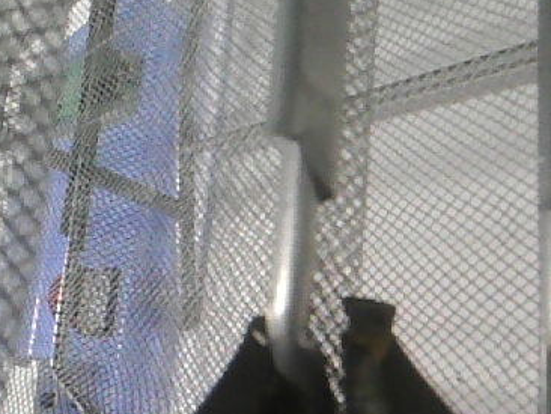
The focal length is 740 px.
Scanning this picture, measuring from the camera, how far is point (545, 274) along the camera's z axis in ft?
0.439

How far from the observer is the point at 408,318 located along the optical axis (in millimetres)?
257

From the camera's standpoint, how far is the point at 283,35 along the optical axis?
101mm

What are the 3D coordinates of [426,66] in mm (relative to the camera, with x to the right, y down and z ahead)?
(56, -52, 270)

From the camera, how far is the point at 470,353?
234 millimetres

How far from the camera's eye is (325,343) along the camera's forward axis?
10.0 centimetres

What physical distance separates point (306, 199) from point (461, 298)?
0.156 m

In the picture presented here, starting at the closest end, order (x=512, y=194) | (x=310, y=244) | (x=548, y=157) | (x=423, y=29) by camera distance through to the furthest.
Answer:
(x=310, y=244)
(x=548, y=157)
(x=512, y=194)
(x=423, y=29)

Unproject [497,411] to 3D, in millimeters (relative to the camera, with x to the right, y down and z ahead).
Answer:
(67, 61, 224)

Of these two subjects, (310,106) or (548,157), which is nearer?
(310,106)

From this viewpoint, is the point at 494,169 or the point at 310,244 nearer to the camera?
the point at 310,244

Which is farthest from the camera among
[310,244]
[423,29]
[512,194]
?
[423,29]

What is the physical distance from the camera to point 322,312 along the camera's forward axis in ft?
0.336

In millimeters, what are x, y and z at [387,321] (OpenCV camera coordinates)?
(16, 17, 109)

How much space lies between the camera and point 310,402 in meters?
0.096

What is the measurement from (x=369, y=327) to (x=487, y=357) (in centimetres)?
13.7

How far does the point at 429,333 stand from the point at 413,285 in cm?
1.8

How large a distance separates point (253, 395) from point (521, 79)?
0.176 metres

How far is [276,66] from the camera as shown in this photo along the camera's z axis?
0.101m

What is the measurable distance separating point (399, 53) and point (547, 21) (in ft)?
0.478

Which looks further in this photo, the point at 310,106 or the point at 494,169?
the point at 494,169

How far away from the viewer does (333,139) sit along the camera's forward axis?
0.328 ft

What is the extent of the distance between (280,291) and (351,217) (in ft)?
0.063
